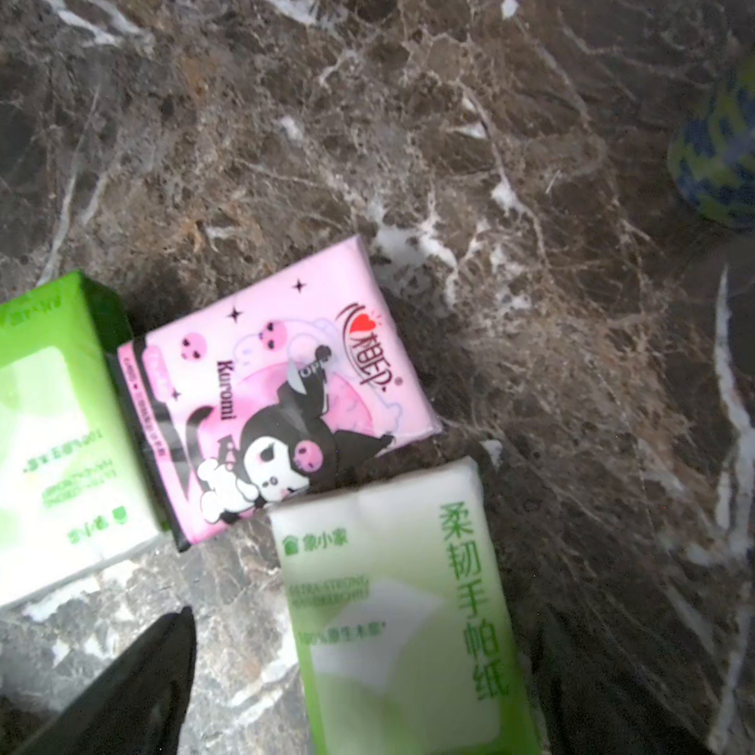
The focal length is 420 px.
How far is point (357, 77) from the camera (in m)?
0.14
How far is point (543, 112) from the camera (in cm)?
13.6
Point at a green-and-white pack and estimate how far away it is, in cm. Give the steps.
Location: (401, 621)
Edges: (296, 655), (507, 604)
Apparent size = sqrt((507 - 296)^2 + (655 - 604)^2) = 217 px
Real size: about 5.0 cm
Depth = focal length * real size / apparent size = 420 * 5.0 / 217 = 9.7 cm
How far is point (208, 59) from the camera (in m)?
0.15
